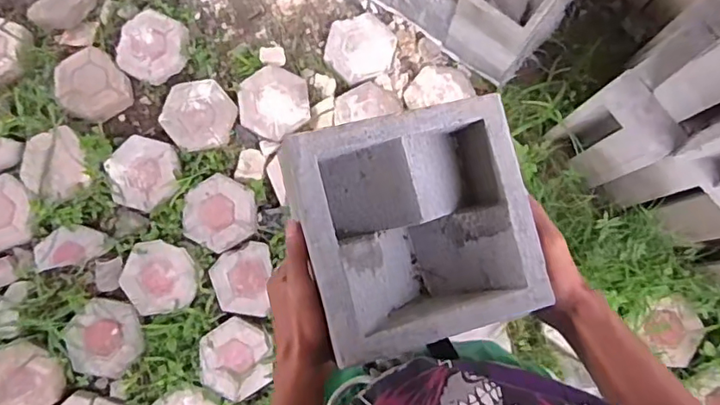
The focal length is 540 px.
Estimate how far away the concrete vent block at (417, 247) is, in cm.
48.3
